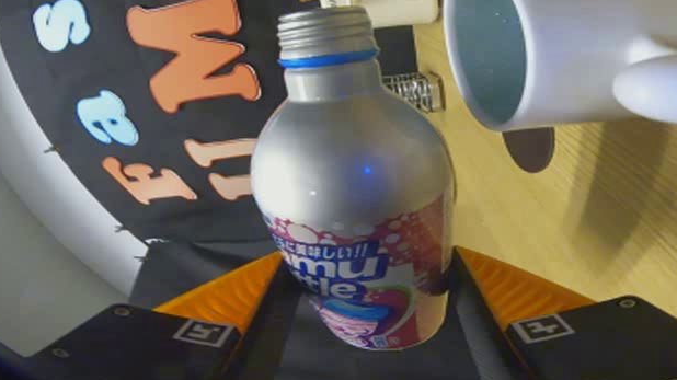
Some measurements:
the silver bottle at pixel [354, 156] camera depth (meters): 0.094
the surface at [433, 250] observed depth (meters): 0.117
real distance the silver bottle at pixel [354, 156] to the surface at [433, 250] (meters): 0.049
